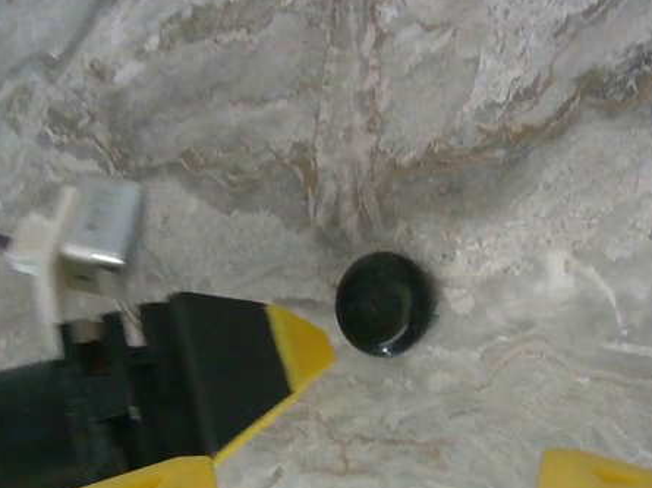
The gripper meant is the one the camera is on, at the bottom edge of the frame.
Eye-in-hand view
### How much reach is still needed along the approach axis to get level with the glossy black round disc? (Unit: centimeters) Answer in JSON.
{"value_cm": 16.0}

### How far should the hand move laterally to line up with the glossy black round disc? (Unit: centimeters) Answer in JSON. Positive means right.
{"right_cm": 0.4}

